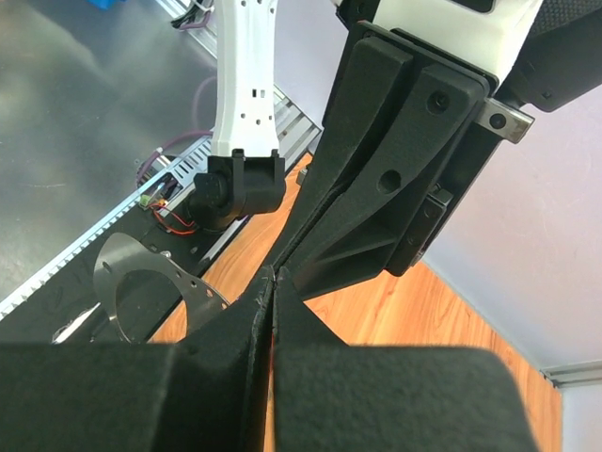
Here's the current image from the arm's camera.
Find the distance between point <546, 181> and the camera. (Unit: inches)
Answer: 25 inches
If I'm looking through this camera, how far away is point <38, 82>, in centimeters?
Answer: 49 centimeters
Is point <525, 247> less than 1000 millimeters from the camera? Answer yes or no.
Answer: yes
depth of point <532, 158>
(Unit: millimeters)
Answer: 618 millimeters
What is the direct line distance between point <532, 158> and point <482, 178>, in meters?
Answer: 0.08 meters
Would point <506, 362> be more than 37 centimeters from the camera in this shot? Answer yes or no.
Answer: yes
